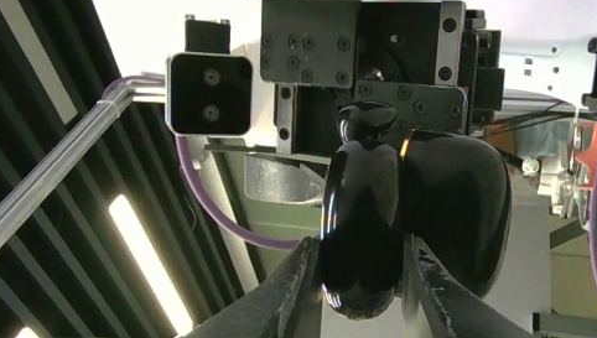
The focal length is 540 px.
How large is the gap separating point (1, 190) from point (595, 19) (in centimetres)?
219.8

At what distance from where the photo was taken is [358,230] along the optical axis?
133 millimetres

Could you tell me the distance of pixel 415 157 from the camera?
14.5 cm

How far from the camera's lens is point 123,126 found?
9.447 ft

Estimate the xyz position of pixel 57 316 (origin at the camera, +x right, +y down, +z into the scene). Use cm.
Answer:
(-108.3, 67.2, 256.3)

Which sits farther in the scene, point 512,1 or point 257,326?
point 512,1

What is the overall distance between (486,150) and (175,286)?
352.4 cm

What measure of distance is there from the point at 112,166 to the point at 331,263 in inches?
111.65

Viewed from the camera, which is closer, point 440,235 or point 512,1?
point 440,235

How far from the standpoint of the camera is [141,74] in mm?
1048

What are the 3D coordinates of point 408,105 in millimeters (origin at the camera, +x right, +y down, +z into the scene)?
(47, -27, 225)

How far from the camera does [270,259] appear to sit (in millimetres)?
4072

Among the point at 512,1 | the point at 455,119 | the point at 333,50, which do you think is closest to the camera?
the point at 455,119

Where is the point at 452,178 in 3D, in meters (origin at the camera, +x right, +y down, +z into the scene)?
(0.042, 0.003, 0.141)

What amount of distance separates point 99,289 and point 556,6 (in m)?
2.669

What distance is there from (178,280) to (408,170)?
3552 millimetres

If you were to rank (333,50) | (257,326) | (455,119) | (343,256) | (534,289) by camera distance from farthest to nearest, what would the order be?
(534,289)
(333,50)
(455,119)
(343,256)
(257,326)

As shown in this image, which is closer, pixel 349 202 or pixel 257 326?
pixel 257 326

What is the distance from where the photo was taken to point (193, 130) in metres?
0.281

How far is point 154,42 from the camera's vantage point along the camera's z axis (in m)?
0.993

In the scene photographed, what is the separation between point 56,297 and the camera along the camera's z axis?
2490mm

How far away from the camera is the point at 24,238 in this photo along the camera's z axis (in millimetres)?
2348

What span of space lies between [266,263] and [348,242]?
4044mm
